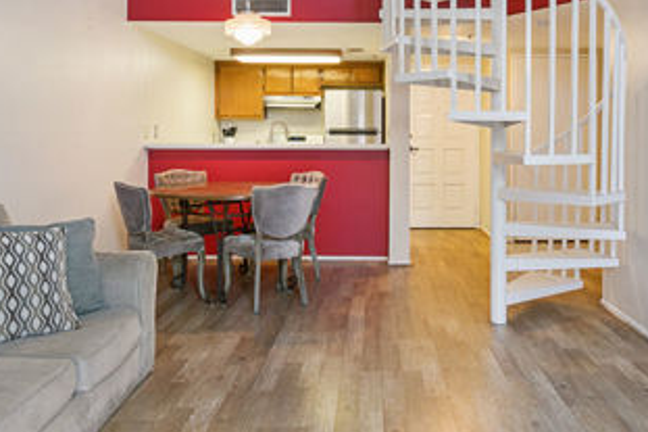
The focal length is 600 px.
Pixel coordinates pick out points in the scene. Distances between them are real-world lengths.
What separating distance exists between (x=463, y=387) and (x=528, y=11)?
196 centimetres

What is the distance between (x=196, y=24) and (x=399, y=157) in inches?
83.8

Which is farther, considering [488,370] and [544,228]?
[544,228]

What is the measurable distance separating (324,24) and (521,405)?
3321 mm

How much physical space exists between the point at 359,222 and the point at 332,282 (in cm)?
86

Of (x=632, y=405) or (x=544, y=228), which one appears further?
(x=544, y=228)

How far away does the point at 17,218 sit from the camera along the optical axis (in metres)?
3.53

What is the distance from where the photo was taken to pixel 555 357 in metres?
3.40

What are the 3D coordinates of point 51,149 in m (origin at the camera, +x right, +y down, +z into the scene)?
(-1.65, -0.43, 3.80)

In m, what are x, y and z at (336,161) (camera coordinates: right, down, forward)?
(0.13, -0.53, 5.65)

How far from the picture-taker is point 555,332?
150 inches

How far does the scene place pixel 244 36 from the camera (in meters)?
4.29

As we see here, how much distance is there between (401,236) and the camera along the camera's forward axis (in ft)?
18.6

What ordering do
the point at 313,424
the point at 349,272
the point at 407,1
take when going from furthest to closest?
the point at 349,272 > the point at 407,1 > the point at 313,424

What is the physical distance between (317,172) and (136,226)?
5.75ft

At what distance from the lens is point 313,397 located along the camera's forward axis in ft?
9.82

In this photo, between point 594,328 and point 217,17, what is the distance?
3615mm

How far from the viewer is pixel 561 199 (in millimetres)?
3589

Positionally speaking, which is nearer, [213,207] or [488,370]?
[488,370]

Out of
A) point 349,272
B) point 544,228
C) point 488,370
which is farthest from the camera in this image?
point 349,272

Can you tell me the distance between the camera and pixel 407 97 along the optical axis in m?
5.54

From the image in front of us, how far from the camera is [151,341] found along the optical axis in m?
3.24

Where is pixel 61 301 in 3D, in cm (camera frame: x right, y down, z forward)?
(-109, 34, 270)
